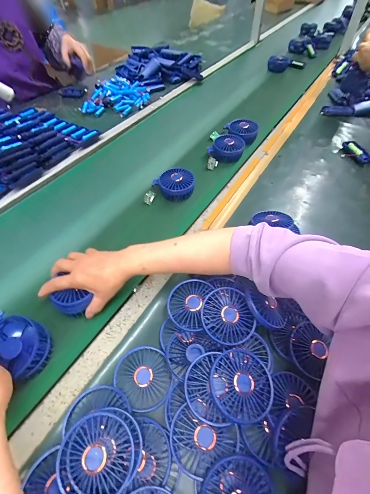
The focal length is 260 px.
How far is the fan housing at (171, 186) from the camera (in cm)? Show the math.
Edge pixels: (152, 184), (194, 184)
Physical span ~ 10.5 cm
Span in the image = 194 - 152 = 42 px
Distance = focal length * physical span / span in the image = 260 * 10.5 / 42 = 65.0 cm
